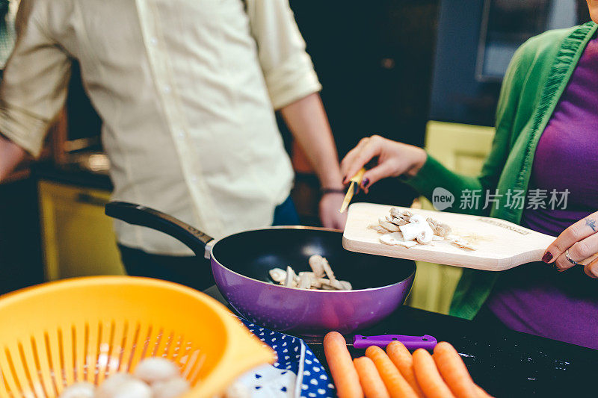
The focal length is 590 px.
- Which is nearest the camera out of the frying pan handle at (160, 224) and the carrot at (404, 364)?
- the carrot
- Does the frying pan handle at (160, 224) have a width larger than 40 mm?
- no
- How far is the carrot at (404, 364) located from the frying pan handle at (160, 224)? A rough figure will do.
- around 385 mm
